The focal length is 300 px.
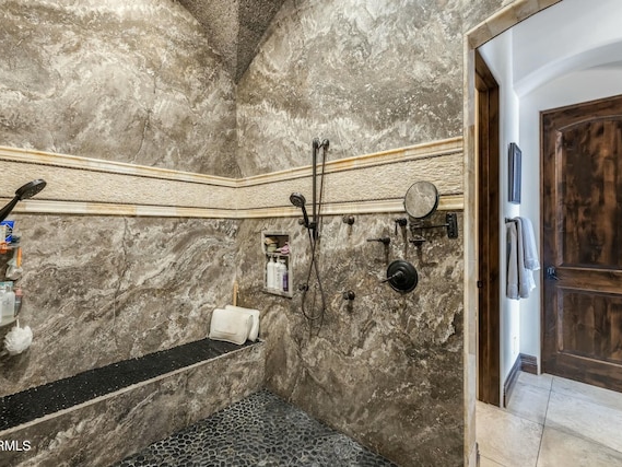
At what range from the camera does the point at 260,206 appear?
232 centimetres

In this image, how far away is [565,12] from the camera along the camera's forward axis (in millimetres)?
2218

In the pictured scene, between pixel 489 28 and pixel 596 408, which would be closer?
pixel 489 28

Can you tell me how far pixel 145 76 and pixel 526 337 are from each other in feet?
12.8

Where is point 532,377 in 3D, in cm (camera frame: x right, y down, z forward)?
(204, 133, 288)

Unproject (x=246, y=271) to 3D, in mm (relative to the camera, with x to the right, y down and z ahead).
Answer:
(-517, 305, 2413)

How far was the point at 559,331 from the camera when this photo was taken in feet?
9.50

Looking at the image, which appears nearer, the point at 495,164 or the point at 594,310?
the point at 495,164

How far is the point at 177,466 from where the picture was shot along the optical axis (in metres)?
1.50

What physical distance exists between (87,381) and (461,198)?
2140 millimetres

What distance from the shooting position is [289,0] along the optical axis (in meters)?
2.10

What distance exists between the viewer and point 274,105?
2.19 metres

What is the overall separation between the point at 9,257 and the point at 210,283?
1.15m

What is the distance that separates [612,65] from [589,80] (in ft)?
0.52

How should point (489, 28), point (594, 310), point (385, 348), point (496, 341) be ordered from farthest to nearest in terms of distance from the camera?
1. point (594, 310)
2. point (496, 341)
3. point (385, 348)
4. point (489, 28)

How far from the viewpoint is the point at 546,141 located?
2.91 meters

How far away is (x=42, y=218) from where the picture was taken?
159cm

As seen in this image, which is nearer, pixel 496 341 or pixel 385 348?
pixel 385 348

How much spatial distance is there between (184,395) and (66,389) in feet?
1.94

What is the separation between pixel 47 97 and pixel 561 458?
140 inches

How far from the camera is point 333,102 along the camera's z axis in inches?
72.9

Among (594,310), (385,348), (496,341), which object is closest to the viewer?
(385,348)

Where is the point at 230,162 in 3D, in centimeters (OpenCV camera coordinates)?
(-66, -58, 247)
